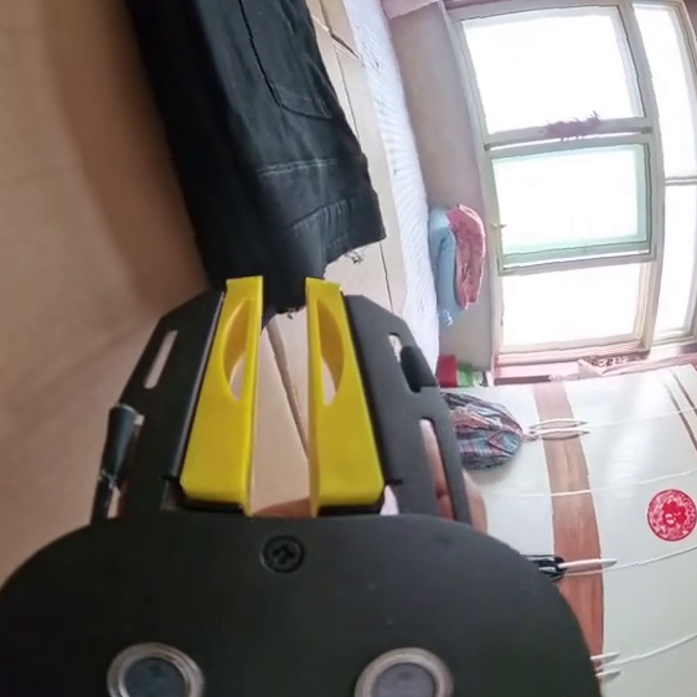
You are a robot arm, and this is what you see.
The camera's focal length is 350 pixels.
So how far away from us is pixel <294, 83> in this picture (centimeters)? That's 39.3 cm.
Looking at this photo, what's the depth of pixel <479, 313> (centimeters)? Estimated at 435.9 cm.
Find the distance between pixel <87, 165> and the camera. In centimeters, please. Close to 20.3 cm.
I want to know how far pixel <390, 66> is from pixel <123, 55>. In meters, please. It comes to 2.986 m.
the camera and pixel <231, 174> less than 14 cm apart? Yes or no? no
